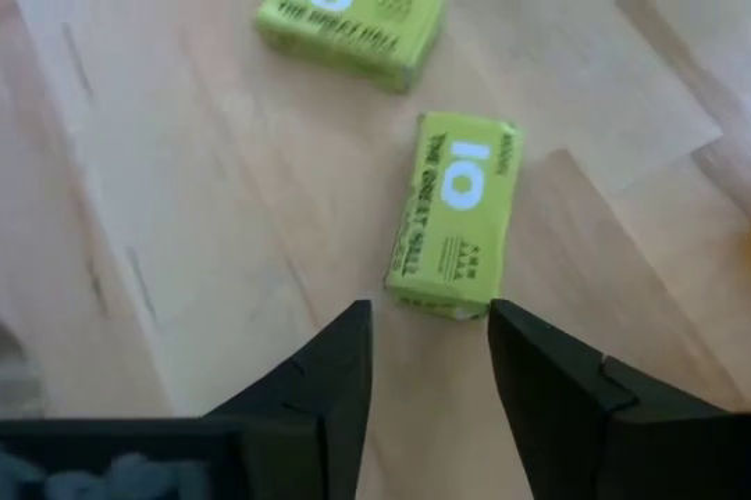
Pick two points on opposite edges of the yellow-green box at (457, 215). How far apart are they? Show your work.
Actual size ~ 2.6 cm
Endpoints: (405, 204), (507, 226)
Apparent size = sqrt((507 - 405)**2 + (226 - 204)**2) = 104 px
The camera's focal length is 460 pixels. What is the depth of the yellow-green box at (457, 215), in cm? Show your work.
Distance from the camera = focal length * actual size / apparent size = 460 * 2.6 / 104 = 11.5 cm
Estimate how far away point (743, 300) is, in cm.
12.2
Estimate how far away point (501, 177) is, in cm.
11.5
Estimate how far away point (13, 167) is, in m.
0.141
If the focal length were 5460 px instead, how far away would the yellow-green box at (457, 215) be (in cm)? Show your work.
Distance from the camera = focal length * actual size / apparent size = 5460 * 2.6 / 104 = 136.5 cm
